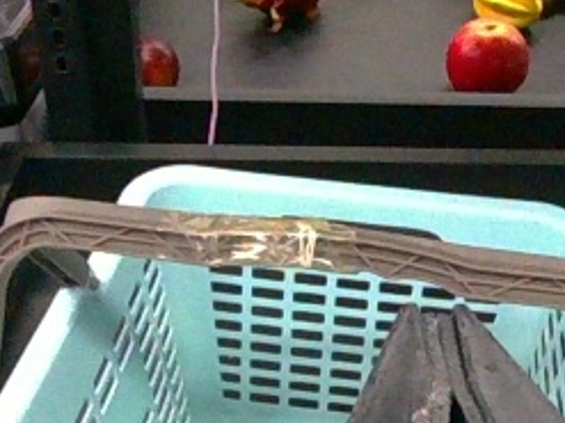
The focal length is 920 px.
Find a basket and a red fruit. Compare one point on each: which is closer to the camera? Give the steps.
Basket: at (174, 405), depth ≈ 60.3 cm
Red fruit: at (488, 58), depth ≈ 104.5 cm
Depths: 60.3 < 104.5
Closer: basket
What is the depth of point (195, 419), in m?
0.633
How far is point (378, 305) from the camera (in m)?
0.592
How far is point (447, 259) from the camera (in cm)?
32.6
